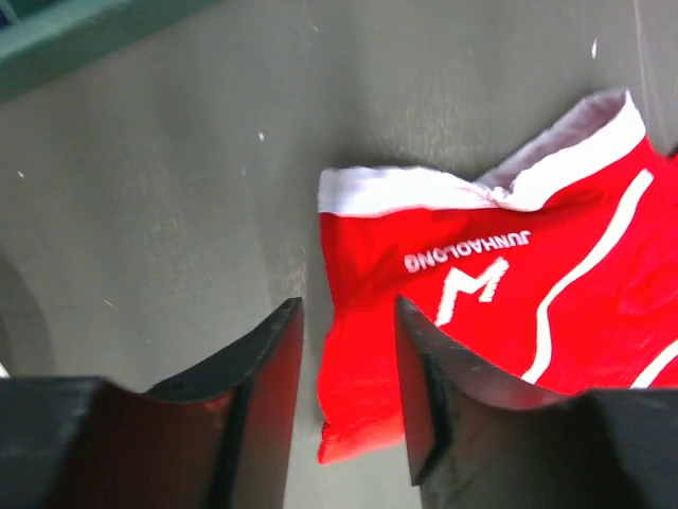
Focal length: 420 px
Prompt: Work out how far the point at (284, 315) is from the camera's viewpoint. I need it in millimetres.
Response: ~122 mm.

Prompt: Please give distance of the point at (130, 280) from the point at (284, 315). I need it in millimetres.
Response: ~122 mm.

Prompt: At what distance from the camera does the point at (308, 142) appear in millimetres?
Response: ~197 mm.

